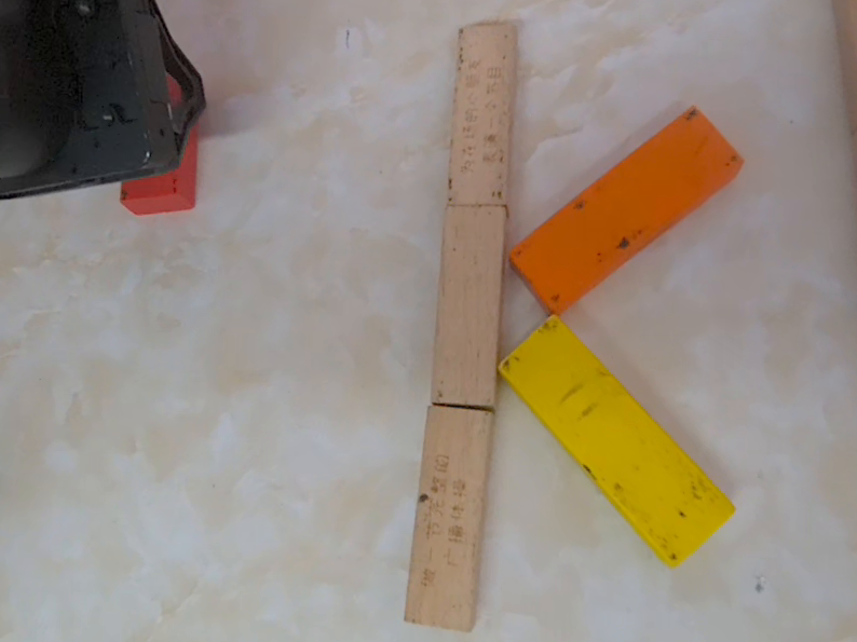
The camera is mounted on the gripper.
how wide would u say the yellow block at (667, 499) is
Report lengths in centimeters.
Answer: 2.9 centimeters
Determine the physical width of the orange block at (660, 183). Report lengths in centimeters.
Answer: About 3.0 centimeters.
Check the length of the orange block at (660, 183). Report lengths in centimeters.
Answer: Around 9.0 centimeters, longest side.
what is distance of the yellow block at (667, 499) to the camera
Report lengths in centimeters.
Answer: The camera is 25.5 centimeters from the yellow block at (667, 499).
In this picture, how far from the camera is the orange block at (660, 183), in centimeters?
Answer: Close to 27.9 centimeters.
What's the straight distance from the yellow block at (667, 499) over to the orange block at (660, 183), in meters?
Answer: Looks like 0.111 meters.
